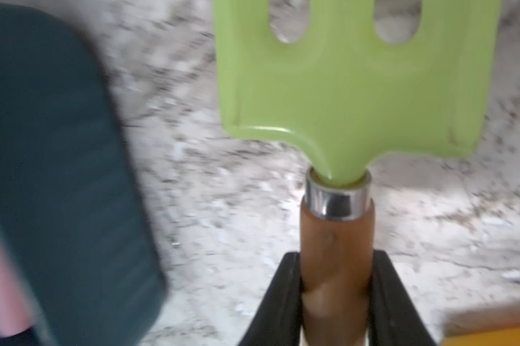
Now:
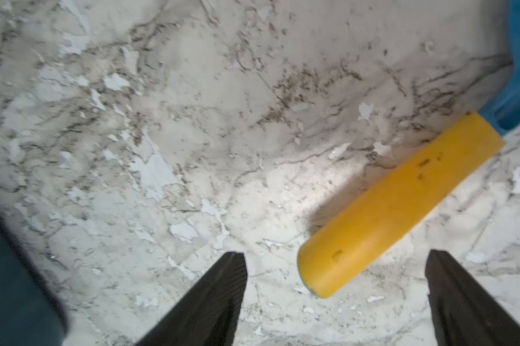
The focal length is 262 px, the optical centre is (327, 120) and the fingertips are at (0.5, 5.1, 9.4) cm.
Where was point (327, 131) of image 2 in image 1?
[512, 253]
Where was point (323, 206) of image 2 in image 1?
[472, 312]
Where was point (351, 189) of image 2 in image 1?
[513, 311]
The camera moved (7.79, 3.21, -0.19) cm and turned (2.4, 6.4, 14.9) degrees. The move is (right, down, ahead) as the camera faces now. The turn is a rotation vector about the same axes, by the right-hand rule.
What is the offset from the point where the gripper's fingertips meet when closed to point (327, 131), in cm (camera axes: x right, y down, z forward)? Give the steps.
In image 1: (512, 253)
Lens distortion: small
Corrected for the turn = (512, 253) rotated by (-2.4, -6.4, -14.9) degrees = (501, 210)
Disparity in x = 501 - 327 = 174 px
Pixels from centre = 501 - 327 = 174 px
Depth = (focal length * move right - pixels from centre * move ahead) / disparity = (262 * 7.79 - 174 * (-0.19)) / 174 = (2040.98 - (-33.06)) / 174 = 2074.04 / 174 = 11.9 cm
Right of the camera = (x - centre x) * depth / focal length = (327 - 327) * 11.9 / 262 = 0.0 cm
Down from the camera = (y - centre y) * depth / focal length = (131 - 120) * 11.9 / 262 = 0.5 cm
Offset = (right, down, depth) - fingertips = (0.0, 0.5, 11.9) - (0.5, 5.1, 9.4) = (-0.5, -4.6, 2.5) cm
Is that point where the fingertips would close? no
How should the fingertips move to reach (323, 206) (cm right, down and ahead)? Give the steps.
In image 1: (472, 312)
Lens distortion: small
Corrected for the turn = (472, 312) rotated by (-2.4, -6.4, -14.9) degrees = (483, 277)
Disparity in x = 483 - 323 = 160 px
Pixels from centre = 483 - 327 = 156 px
Depth = (focal length * move right - pixels from centre * move ahead) / disparity = (262 * 7.79 - 156 * (-0.19)) / 160 = (2040.98 - (-29.64)) / 160 = 2070.62 / 160 = 12.9 cm
Right of the camera ≈ -0.2 cm
Down from the camera ≈ 3.9 cm
Offset = (right, down, depth) - fingertips = (-0.2, 3.9, 12.9) - (0.5, 5.1, 9.4) = (-0.7, -1.2, 3.5) cm
Is that point where the fingertips would close? no
